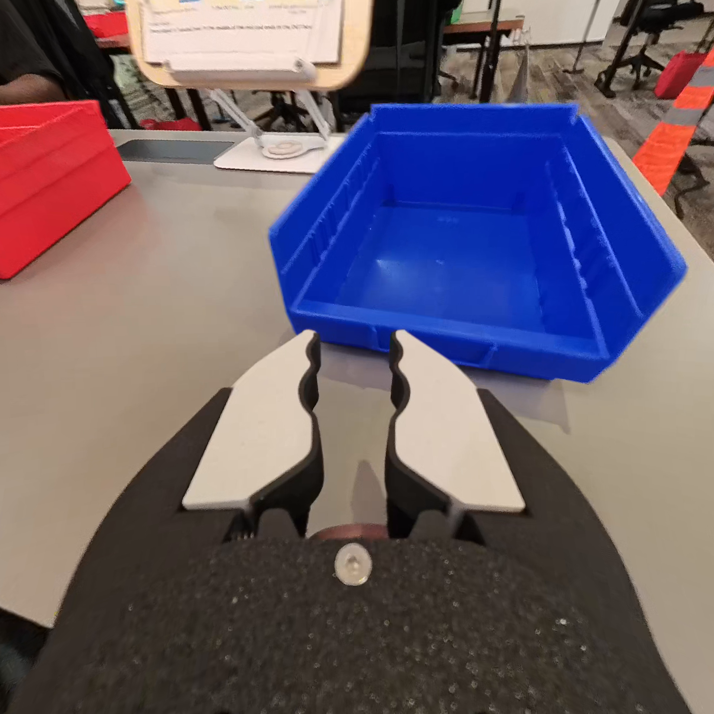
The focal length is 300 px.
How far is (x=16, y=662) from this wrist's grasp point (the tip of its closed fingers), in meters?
0.324

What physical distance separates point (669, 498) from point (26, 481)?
15.55 inches

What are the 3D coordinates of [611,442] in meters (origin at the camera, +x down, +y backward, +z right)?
(0.055, -0.192, 0.163)

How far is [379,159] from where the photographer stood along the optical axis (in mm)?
372

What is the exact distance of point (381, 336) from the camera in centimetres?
20.8

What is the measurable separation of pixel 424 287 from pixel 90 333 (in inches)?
12.58

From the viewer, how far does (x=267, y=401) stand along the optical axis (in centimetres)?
8.8

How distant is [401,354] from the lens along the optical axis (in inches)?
4.33

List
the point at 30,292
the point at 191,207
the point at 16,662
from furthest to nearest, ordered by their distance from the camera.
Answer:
1. the point at 191,207
2. the point at 30,292
3. the point at 16,662

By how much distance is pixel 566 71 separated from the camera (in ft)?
12.108

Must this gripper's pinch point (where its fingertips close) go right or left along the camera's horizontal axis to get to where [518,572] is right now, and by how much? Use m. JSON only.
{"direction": "right", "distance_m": 0.027}

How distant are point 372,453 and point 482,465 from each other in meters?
0.134

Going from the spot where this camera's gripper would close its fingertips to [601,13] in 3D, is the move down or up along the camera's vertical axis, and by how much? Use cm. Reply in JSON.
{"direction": "up", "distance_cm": 482.3}

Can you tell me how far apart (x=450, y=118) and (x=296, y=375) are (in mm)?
379

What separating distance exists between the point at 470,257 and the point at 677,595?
28.4cm

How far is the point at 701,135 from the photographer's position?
219.4cm

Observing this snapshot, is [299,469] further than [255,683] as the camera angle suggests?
Yes

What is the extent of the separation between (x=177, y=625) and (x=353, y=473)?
0.152 metres

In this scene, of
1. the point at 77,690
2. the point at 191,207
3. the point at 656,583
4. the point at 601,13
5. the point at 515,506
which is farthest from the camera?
the point at 601,13

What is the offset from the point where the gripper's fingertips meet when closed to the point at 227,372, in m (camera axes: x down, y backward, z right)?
(0.022, -0.101, -0.105)

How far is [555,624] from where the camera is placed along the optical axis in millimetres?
43

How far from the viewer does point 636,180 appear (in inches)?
16.15

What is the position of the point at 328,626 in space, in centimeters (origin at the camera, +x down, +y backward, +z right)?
(3.8, -4.3, -0.4)

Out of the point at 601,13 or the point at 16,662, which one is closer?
the point at 16,662

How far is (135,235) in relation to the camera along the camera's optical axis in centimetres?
39.3

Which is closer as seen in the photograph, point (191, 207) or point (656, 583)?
point (656, 583)

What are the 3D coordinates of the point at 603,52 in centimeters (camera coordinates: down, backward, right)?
(-424.2, -417.5, 343.3)
